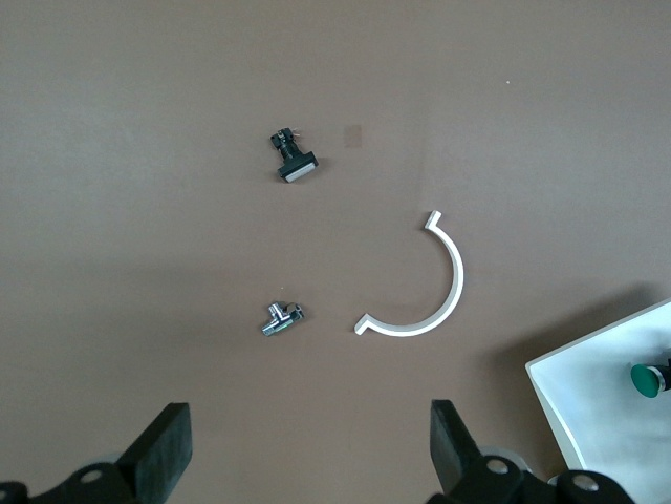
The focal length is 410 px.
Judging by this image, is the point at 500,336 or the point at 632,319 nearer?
the point at 632,319

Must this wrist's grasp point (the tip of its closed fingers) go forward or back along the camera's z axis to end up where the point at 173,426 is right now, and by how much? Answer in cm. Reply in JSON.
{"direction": "back", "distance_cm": 3.0}

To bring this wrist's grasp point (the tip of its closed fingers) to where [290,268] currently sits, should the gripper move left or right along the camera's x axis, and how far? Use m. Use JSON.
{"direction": "left", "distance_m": 0.055}

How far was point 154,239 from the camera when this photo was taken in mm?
549

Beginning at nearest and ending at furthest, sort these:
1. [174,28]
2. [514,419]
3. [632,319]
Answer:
[632,319] → [174,28] → [514,419]

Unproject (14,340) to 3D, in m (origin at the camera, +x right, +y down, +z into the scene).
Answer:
(-0.454, 0.118, 0.564)

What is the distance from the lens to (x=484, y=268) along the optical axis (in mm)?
554

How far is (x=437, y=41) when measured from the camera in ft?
1.710

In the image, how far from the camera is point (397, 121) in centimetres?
53.2

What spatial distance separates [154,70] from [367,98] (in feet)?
0.916

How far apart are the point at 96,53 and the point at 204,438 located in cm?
54.1

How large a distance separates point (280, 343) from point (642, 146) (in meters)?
0.555

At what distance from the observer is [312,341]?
1.853ft

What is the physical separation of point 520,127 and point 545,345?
30.2cm

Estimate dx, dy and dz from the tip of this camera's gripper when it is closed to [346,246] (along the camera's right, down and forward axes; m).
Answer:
(0.021, -0.076, 0.386)

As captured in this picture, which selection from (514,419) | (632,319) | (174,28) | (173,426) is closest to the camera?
(173,426)

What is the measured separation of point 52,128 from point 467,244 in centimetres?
57.3

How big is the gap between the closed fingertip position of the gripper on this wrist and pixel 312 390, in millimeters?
428

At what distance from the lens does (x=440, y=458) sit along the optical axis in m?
0.134

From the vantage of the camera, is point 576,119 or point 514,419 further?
point 514,419

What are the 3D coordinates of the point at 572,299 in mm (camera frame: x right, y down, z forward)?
(325, 60, 560)

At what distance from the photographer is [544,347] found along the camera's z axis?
22.41 inches

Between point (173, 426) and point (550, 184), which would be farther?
point (550, 184)

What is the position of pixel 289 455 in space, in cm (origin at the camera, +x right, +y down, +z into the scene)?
(-7.1, 28.6, 58.4)

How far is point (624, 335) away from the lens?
49.4cm

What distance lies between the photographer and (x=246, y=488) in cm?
58.9

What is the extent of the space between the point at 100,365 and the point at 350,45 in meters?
0.554
